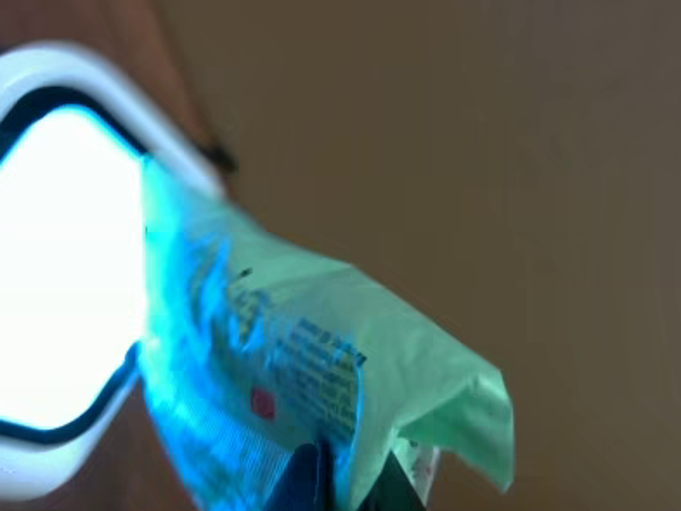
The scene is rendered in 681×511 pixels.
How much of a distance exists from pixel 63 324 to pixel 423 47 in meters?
0.17

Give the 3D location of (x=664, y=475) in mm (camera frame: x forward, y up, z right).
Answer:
(348, -139, 205)

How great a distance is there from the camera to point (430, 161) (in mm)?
271

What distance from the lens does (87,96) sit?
5.31 inches

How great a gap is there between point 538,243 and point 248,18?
17.4 centimetres

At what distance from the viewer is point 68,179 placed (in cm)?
13.7

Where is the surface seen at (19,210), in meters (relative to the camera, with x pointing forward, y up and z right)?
(0.130, 0.010, -0.074)

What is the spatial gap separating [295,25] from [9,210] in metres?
0.17

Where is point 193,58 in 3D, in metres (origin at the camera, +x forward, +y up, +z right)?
(0.286, 0.100, -0.075)

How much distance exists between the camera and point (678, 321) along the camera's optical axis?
273 mm

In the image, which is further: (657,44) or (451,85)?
(451,85)

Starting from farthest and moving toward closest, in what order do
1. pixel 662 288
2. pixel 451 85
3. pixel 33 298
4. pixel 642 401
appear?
pixel 642 401 → pixel 662 288 → pixel 451 85 → pixel 33 298

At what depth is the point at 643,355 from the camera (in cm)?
29.5

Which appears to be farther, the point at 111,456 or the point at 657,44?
the point at 111,456

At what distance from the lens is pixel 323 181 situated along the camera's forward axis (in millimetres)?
305

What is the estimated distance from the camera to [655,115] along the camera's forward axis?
0.22 metres

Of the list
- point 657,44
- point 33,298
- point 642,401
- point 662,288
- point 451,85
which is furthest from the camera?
point 642,401

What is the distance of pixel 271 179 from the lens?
12.54 inches

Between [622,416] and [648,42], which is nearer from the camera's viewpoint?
[648,42]

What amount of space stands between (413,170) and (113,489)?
0.683 feet

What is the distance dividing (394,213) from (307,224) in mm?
56

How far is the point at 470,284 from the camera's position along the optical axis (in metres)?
0.31

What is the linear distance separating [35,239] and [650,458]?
36.2 centimetres
